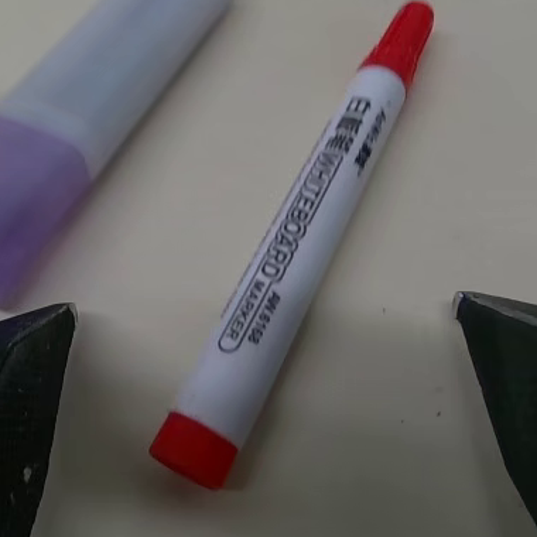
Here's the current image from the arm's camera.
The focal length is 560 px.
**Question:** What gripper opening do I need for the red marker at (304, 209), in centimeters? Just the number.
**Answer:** 1.4

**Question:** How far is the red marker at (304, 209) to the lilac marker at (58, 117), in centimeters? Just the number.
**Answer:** 5.5

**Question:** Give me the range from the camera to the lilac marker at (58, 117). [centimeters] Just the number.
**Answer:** 11.8

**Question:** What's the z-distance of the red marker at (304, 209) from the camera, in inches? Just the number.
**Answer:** 4.4

